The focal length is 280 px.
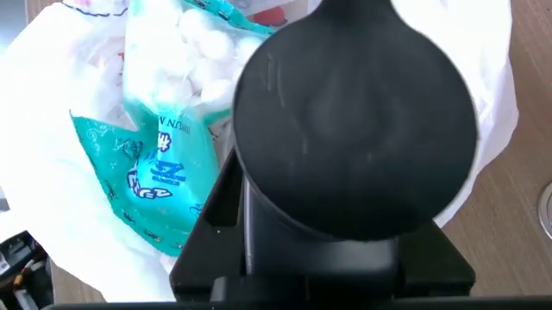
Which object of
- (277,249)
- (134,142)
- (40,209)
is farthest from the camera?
(134,142)

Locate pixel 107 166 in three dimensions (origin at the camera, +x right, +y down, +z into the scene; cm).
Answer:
(-10.9, 0.7, 18.4)

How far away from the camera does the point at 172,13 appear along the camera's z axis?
0.679 feet

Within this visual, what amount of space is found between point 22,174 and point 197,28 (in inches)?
5.61

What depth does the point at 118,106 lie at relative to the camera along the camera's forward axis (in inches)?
9.29

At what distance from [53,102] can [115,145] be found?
0.045 metres

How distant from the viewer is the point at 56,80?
192 millimetres

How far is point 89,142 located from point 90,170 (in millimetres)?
20

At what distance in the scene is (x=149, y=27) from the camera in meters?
0.204

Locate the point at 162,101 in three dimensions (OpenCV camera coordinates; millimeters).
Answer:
(-69, -33, 173)

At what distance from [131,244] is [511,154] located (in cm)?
28.9

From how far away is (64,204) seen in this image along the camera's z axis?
164 mm

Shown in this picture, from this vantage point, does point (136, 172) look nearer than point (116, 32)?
Yes

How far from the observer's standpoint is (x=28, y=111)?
0.553ft

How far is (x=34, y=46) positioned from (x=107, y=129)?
71mm

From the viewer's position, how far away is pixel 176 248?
178 mm

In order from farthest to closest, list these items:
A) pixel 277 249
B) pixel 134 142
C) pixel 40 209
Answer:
pixel 134 142 → pixel 40 209 → pixel 277 249

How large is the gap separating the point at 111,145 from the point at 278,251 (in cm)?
16.8

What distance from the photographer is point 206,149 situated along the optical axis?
0.636 feet

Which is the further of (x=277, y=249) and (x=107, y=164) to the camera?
(x=107, y=164)

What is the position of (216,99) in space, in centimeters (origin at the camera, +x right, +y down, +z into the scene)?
(-4.0, -3.8, 19.3)

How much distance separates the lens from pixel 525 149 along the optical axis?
0.743 feet

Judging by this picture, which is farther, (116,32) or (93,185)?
(116,32)
